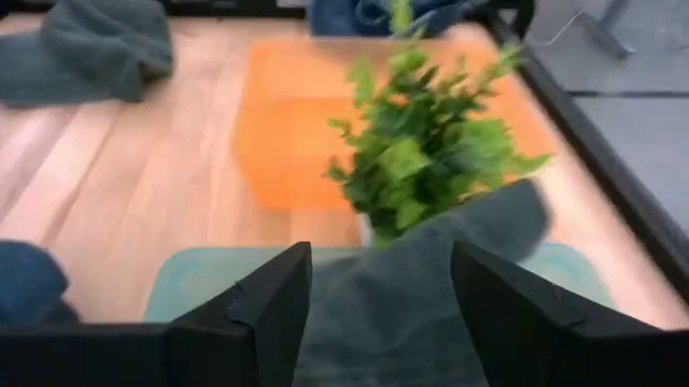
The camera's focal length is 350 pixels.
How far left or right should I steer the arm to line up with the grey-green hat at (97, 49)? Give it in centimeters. Should be 28.5 centimeters to the left.
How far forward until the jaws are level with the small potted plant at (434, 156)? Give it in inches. About 3.1 inches, forward only.
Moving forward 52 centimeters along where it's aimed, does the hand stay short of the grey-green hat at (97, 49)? No.
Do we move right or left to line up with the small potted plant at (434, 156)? Should be right.
